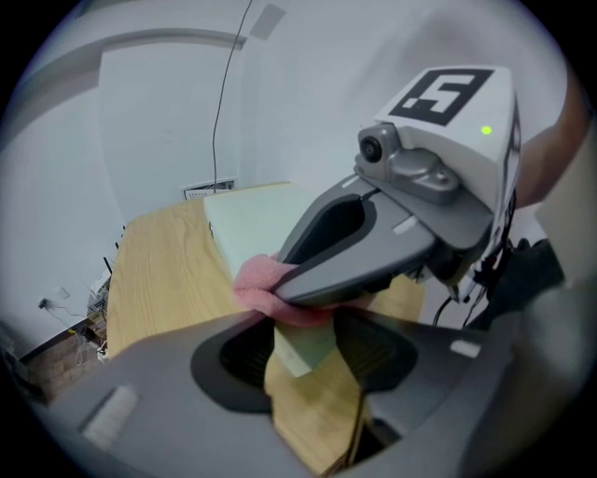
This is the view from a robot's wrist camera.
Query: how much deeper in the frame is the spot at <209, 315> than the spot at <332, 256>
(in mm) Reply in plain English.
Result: How much farther the spot at <209, 315> is than the spot at <332, 256> from the camera: 52 millimeters.
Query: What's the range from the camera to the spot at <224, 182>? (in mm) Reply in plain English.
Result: The z-distance from the camera to the spot at <224, 182> is 723 millimeters.
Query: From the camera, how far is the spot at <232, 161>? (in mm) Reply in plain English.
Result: From where the picture was taken, the spot at <232, 161> is about 677 millimeters away.
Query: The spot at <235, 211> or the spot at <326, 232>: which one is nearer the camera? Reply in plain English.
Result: The spot at <235, 211> and the spot at <326, 232> differ in depth, and the closer of them is the spot at <326, 232>.
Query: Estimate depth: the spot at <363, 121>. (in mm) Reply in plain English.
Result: The image puts the spot at <363, 121> at a depth of 302 millimeters.
